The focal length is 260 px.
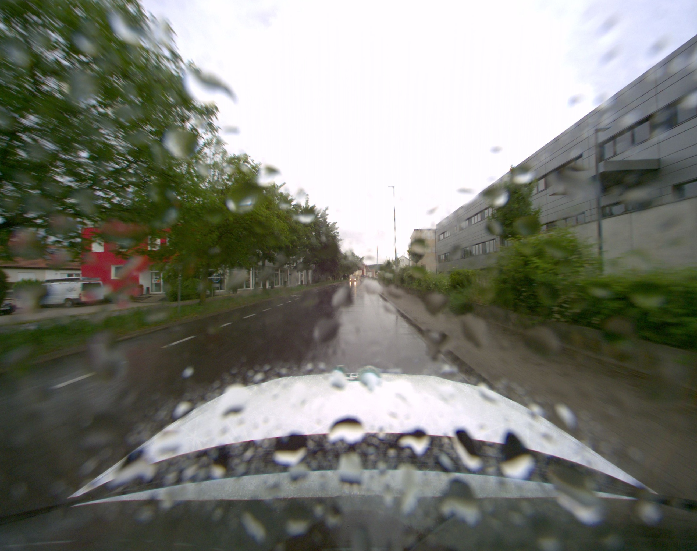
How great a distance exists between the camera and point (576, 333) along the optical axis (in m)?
4.48

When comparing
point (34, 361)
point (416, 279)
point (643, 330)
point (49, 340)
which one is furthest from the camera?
point (416, 279)

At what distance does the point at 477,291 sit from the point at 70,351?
10190mm

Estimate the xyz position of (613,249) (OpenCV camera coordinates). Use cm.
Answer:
(1295, -121, 1300)

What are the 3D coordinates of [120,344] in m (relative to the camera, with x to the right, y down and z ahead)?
(-5.42, 1.62, 6.05)

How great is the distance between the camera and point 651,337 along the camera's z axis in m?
3.43

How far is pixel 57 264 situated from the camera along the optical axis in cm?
801

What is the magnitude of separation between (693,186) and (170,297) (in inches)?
1364

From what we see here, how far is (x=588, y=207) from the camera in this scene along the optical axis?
1759cm

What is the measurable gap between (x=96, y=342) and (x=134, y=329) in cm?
118

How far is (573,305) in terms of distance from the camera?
14.8 feet

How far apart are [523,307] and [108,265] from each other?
34.7m

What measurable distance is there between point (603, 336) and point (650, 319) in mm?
627

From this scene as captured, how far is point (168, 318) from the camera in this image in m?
8.63

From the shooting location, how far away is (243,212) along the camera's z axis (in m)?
9.92

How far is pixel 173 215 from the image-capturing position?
292 inches

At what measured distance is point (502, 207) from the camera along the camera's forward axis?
11.3m

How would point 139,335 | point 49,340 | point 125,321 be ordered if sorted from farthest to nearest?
point 125,321 → point 139,335 → point 49,340

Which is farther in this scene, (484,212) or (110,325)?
(484,212)

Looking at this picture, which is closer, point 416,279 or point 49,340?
point 49,340

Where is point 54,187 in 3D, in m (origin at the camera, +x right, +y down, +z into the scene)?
(-5.63, -1.60, 4.91)

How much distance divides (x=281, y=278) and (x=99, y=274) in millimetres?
25643
